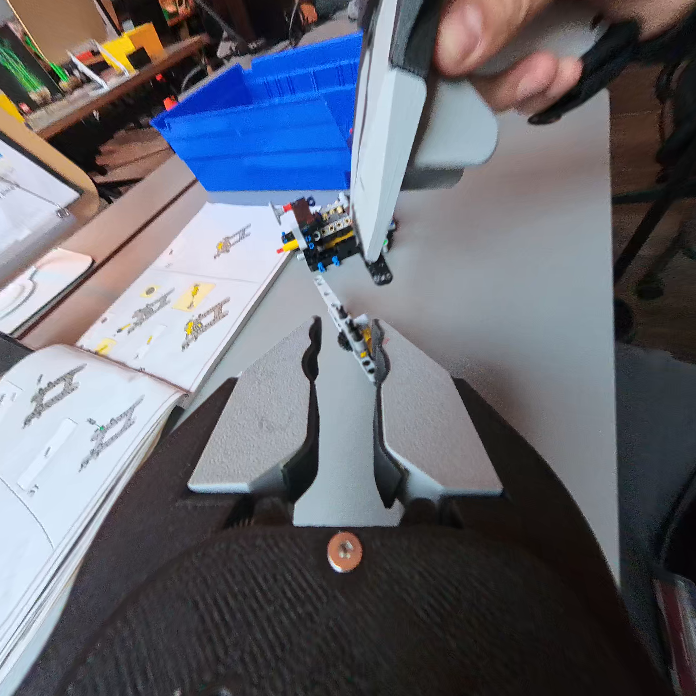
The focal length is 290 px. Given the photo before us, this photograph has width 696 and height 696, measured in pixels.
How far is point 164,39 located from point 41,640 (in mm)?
4819

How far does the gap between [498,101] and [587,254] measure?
0.15 m

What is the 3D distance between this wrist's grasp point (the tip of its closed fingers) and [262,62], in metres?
0.56

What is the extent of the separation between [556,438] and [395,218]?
252 millimetres

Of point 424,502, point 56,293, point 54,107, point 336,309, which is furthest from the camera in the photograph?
point 54,107

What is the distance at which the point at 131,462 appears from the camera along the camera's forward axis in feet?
0.69

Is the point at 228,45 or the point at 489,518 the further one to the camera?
the point at 228,45

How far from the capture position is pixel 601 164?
0.28 m

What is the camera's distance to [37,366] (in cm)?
27.6

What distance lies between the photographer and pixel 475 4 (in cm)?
10.0

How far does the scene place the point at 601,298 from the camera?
0.20 metres

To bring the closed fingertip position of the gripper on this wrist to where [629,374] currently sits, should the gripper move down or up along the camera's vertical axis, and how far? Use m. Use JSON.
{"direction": "down", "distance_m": 0.039}

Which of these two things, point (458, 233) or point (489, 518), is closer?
point (489, 518)

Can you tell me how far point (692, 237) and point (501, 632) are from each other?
0.35 m

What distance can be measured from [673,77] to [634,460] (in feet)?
4.48

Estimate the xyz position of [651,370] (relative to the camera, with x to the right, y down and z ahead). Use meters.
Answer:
(0.276, 0.021, 0.266)

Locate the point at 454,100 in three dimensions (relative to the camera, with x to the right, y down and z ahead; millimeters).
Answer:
(43, -101, 119)

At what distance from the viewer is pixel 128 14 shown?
2809 mm

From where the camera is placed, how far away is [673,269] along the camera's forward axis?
0.95 meters

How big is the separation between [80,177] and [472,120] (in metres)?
0.51

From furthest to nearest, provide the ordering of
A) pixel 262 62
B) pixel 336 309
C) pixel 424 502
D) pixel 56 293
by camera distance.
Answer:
pixel 262 62 > pixel 56 293 > pixel 336 309 > pixel 424 502

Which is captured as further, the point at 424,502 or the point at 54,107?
the point at 54,107

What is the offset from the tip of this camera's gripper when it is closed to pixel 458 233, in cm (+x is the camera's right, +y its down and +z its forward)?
(10.5, -9.3, 12.4)

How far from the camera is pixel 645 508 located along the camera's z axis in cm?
22.0

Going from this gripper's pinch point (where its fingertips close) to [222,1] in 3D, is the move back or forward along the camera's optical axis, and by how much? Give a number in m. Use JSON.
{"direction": "forward", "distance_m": 0.476}

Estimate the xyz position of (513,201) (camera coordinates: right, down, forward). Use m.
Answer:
(0.161, -0.143, 0.284)

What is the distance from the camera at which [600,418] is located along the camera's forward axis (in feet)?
0.54
